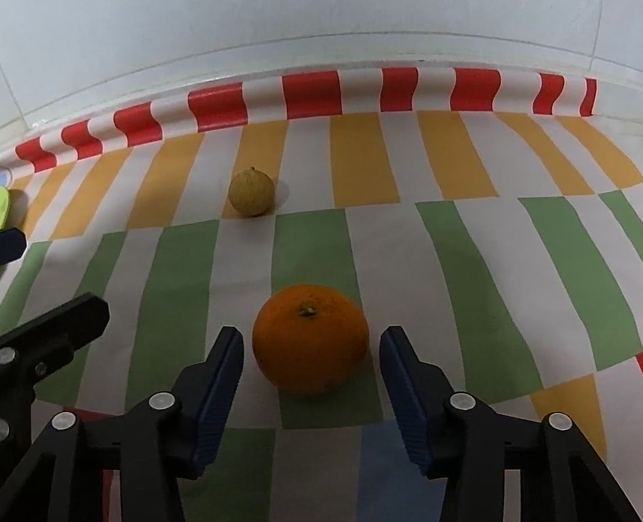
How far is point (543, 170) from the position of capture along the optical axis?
0.677 ft

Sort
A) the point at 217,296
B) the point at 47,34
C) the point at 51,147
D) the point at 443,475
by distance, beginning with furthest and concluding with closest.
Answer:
the point at 51,147
the point at 47,34
the point at 217,296
the point at 443,475

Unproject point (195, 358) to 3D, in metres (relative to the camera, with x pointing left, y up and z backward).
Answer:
(0.055, -0.044, -0.143)

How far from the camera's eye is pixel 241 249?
0.597 feet

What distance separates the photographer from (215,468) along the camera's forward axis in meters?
0.11

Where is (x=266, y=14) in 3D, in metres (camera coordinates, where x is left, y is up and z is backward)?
(0.041, 0.187, -0.216)

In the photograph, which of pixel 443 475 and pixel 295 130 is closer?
pixel 443 475

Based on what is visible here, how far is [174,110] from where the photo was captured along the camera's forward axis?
0.24 meters

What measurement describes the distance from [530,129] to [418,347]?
0.734ft

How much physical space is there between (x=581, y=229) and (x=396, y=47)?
0.20 m

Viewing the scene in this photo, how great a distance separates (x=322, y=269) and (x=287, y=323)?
60mm

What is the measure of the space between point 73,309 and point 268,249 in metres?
0.10

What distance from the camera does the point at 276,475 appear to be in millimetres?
111

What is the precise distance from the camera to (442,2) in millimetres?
209

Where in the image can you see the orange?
(311, 336)

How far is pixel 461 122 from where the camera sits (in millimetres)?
249

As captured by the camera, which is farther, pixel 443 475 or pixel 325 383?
pixel 325 383

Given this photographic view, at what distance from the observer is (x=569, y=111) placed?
0.830ft

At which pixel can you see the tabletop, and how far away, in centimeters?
[560, 247], 16.5 centimeters
